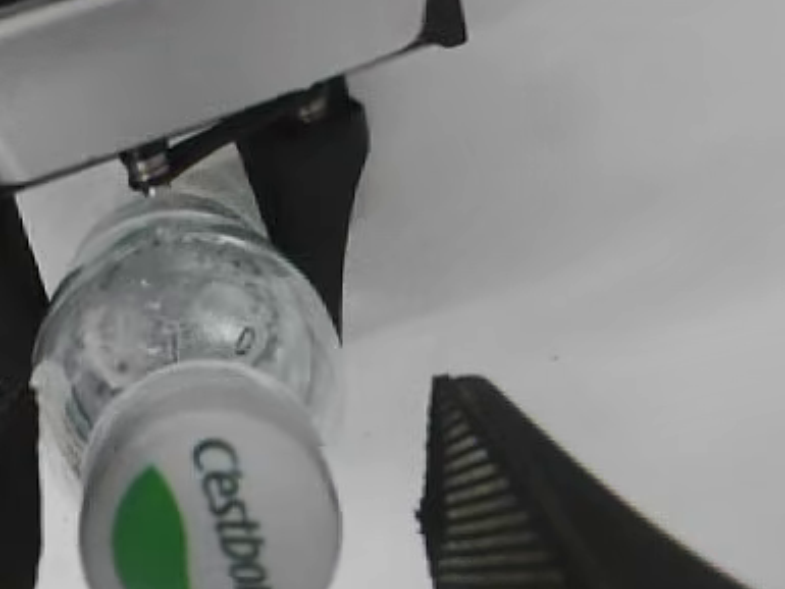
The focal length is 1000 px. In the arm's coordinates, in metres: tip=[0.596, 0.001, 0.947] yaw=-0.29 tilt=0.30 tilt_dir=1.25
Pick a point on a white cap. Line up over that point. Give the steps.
White cap: at (208, 539)
Where the gripper would land: (240, 455)
Gap right in the image ≈ -0.004 m
Gap up in the image ≈ -0.005 m
Image right, in the arm's axes = (cos(yaw), sin(yaw)) = (cos(-0.29), sin(-0.29)) = (0.958, -0.286)
Image up, in the arm's axes = (-sin(yaw), cos(yaw)) = (0.286, 0.958)
Move = gap right * image right + gap up * image up = -0.004 * (0.958, -0.286) + (-0.005) * (0.286, 0.958) = (-0.005, -0.004) m
Goal = tip + move = (0.596, 0.001) + (-0.005, -0.004) = (0.591, -0.003) m
Length of the move = sqrt((-0.005)^2 + (-0.004)^2) = 0.006 m
Lined up before moving (within 0.02 m)? 0.006 < 0.02, so yes
